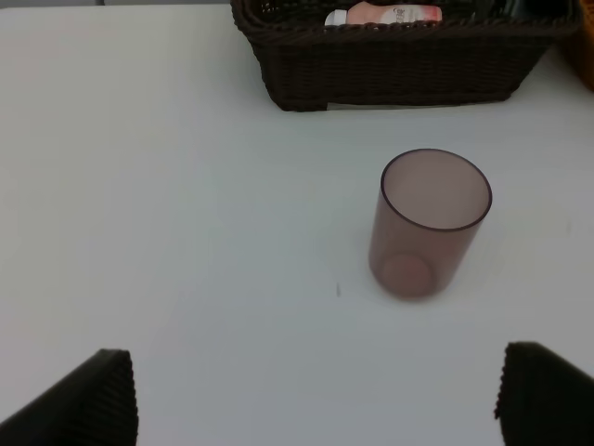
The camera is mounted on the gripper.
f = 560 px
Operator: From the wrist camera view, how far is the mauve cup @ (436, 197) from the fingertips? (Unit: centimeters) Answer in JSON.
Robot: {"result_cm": 28.5}
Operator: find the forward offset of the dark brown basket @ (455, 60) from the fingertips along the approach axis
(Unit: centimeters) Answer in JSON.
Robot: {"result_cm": 40.4}
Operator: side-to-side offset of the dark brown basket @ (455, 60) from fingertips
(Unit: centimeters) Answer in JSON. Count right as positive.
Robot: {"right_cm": 13.2}
